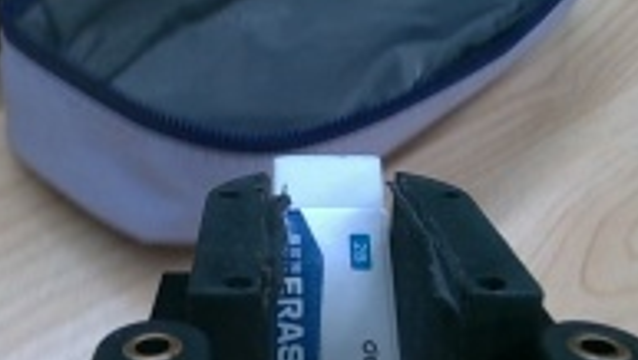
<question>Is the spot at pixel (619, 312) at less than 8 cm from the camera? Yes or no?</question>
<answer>No.</answer>
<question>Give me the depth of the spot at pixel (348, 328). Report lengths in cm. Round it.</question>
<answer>10 cm.</answer>
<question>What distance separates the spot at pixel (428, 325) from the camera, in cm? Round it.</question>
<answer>9 cm.</answer>
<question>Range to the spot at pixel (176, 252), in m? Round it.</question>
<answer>0.19 m.</answer>
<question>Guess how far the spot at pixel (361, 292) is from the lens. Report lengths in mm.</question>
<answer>101 mm.</answer>
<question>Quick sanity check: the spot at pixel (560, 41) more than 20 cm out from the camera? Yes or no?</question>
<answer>Yes.</answer>
